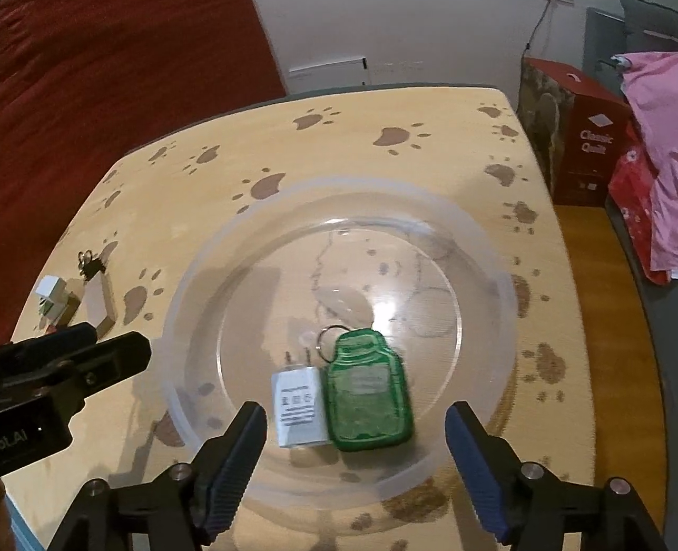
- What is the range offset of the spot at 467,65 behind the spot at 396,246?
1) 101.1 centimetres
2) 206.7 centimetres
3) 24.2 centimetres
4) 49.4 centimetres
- 1
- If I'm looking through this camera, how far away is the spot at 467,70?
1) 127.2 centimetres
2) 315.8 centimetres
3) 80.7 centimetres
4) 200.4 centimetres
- 1
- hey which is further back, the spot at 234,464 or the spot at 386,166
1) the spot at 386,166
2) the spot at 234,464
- 1
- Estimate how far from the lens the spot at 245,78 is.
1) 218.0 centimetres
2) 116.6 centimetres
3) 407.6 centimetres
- 2
